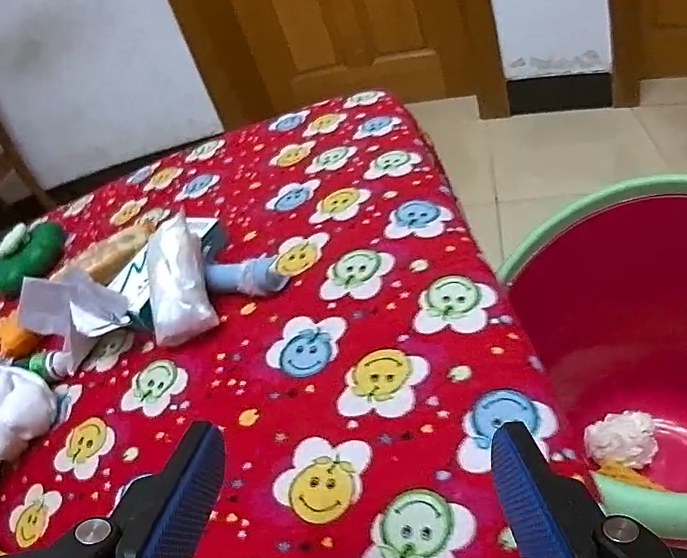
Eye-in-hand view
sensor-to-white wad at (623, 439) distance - 38 centimeters.
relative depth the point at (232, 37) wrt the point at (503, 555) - 149 centimeters.
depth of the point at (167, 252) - 27 centimeters.
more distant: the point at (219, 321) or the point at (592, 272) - The point at (592, 272).
